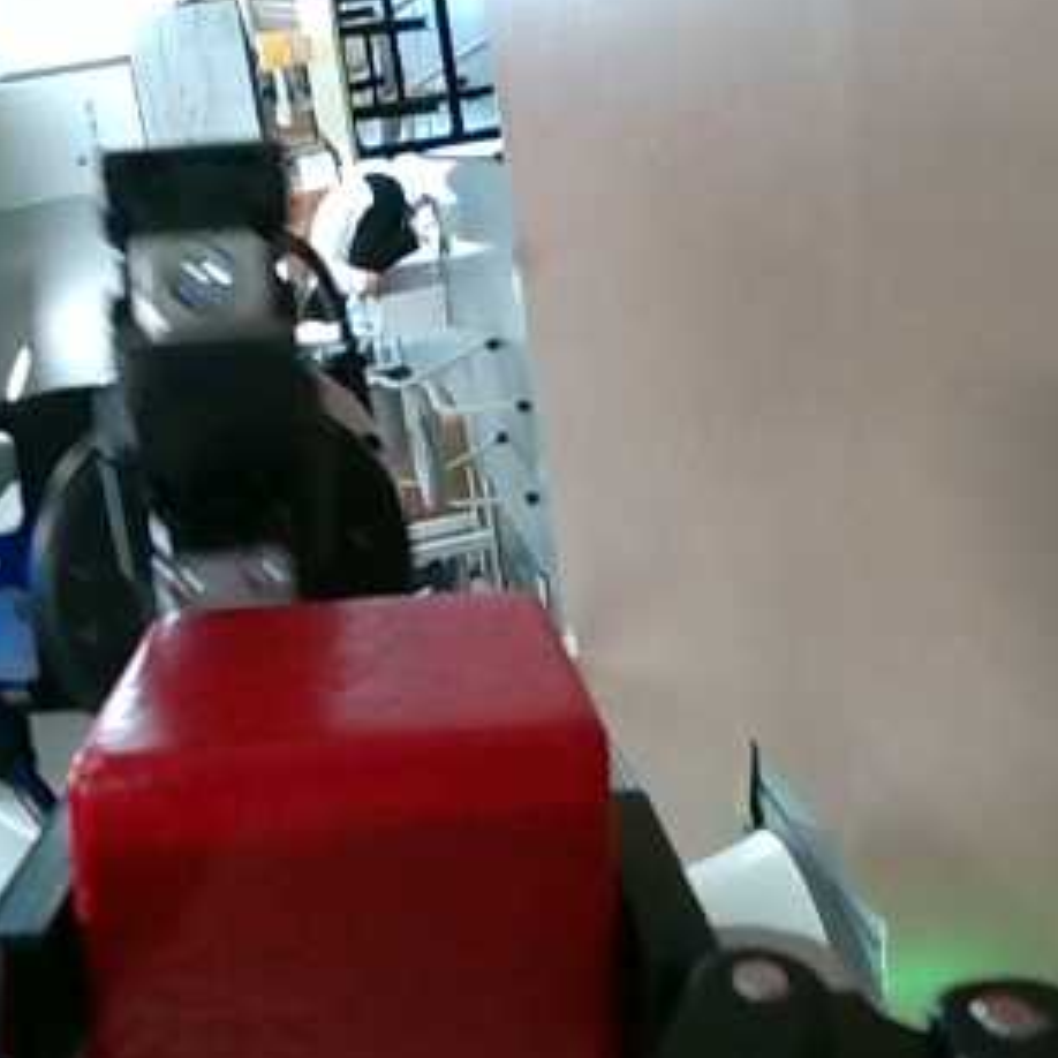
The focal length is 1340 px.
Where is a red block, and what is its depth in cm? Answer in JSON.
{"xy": [344, 862], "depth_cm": 12.1}
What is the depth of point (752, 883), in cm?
86.0
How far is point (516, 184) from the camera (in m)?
1.334
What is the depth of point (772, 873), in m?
0.860
